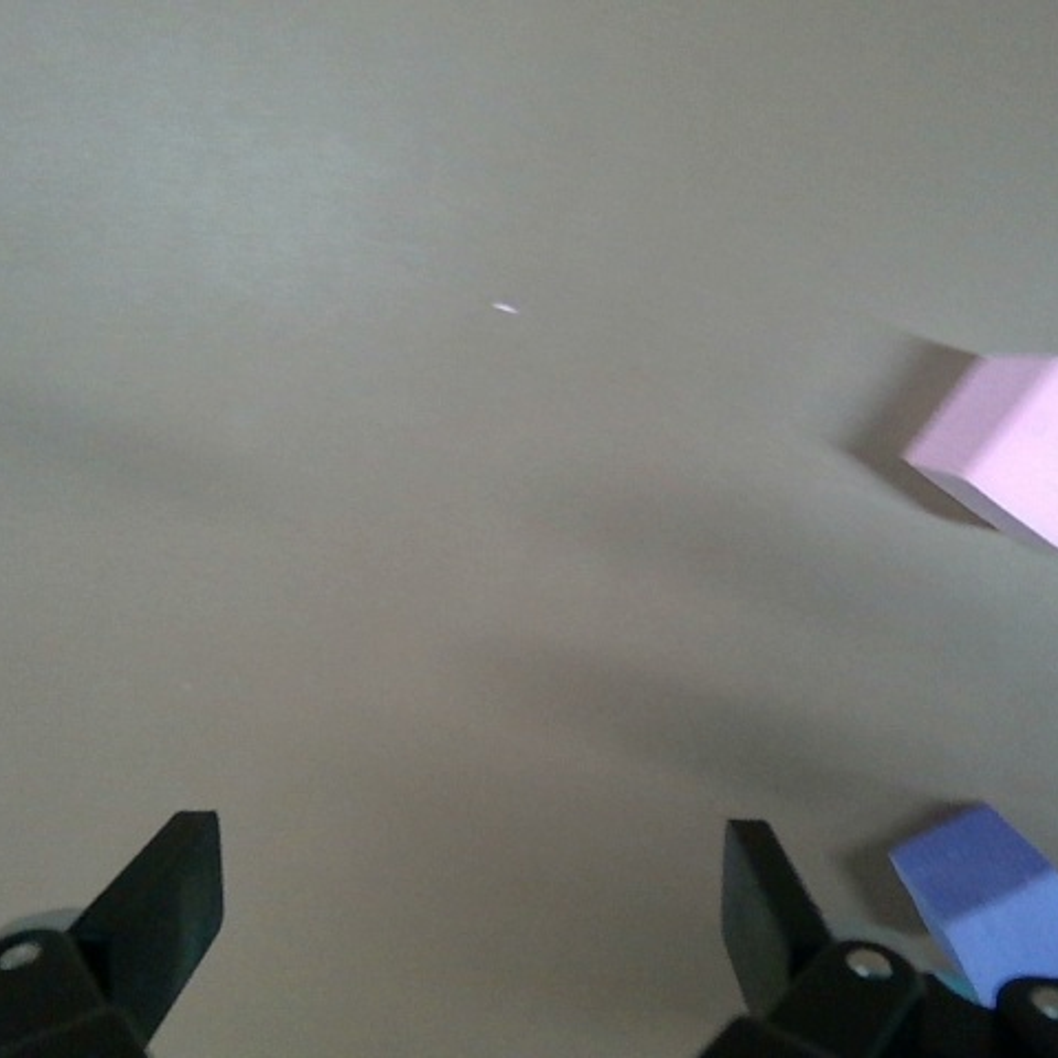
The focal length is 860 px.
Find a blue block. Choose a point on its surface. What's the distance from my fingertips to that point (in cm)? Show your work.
Where the fingertips would meet: at (473, 861), depth ≈ 16.4 cm
Blue block: at (997, 909), depth ≈ 39.3 cm
Ahead = object depth − fingertip depth = 39.3 − 16.4 = 22.9 cm
Right of the fingertips ≈ 22.8 cm
Down from the fingertips ≈ 11.0 cm
Total distance = √(ahead² + right² + down²) = √(22.9² + 22.8² + 11.0²) = 34.1 cm
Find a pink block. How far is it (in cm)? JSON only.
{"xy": [1028, 441], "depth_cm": 34.5}
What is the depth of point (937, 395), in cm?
40.0
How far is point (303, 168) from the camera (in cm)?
37.3
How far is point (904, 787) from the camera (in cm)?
44.4
